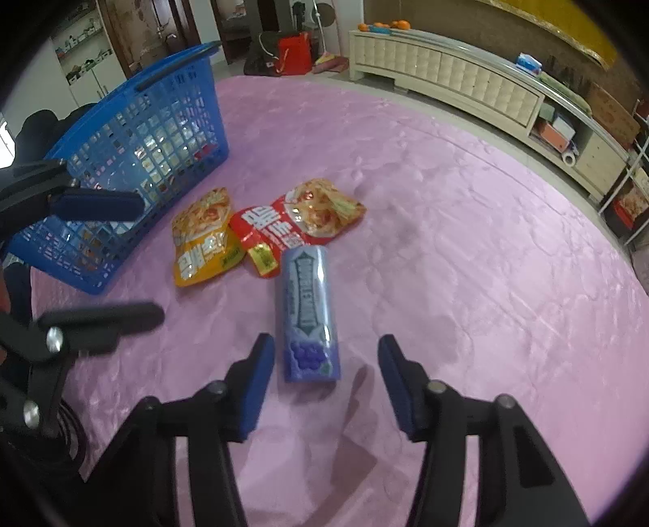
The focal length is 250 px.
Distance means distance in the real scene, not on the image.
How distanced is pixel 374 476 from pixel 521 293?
6.43 inches

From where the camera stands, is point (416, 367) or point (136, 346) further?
point (136, 346)

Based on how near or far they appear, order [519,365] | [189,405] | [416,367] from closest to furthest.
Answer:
1. [189,405]
2. [416,367]
3. [519,365]

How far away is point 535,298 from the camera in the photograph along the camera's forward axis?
14.3 centimetres

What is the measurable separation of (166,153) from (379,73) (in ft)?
5.062

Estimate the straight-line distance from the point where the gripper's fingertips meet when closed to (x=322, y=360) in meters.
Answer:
0.011

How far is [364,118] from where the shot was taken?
0.830 feet

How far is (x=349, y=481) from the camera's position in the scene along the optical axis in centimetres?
10.6

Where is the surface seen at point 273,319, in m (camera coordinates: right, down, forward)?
(-0.034, 0.028, 0.153)

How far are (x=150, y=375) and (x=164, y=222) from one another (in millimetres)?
142

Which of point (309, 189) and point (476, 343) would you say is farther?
point (309, 189)

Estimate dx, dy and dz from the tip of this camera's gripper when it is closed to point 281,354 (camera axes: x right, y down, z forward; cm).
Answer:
(-2.8, 1.1, 1.4)

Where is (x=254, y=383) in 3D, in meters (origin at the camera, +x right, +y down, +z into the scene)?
(-0.027, 0.040, 0.084)

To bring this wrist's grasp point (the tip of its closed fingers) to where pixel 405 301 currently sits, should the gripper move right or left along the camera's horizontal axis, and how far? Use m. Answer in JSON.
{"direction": "right", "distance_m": 0.050}

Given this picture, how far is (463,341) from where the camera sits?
0.137m

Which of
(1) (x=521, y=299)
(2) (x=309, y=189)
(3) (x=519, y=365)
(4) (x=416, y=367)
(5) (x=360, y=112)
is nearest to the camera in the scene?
(4) (x=416, y=367)

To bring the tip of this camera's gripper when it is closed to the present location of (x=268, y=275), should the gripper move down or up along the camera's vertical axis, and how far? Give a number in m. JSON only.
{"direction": "up", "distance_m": 0.036}

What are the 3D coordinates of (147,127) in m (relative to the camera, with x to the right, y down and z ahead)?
(-0.138, -0.114, 0.128)

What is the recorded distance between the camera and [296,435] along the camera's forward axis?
0.396ft

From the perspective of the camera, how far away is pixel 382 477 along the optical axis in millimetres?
105

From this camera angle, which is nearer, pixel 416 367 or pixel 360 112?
pixel 416 367

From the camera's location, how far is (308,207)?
185 millimetres

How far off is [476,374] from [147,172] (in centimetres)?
29.1

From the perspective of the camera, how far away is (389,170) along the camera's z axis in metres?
0.207

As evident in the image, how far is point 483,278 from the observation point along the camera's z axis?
15.5 cm

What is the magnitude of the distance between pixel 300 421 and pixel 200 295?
111mm

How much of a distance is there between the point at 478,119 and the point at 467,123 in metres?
0.146
